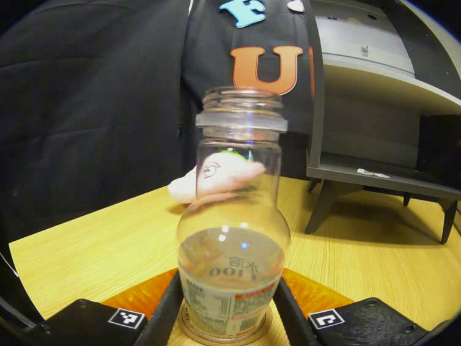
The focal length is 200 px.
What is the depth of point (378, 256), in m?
0.243
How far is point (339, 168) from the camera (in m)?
0.301
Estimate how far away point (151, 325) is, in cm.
6.5
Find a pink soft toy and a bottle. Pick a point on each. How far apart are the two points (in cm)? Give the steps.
Pink soft toy: pixel (227, 169), depth ~ 9.2 cm
Bottle: pixel (233, 229), depth ~ 9.0 cm
Difference in the image plane ~ 3.2 cm
Depth difference = 9.2 - 9.0 = 0.2 cm
Distance = sqrt(difference in the image plane**2 + depth difference**2) = sqrt(3.2**2 + 0.2**2) = 3.2 cm
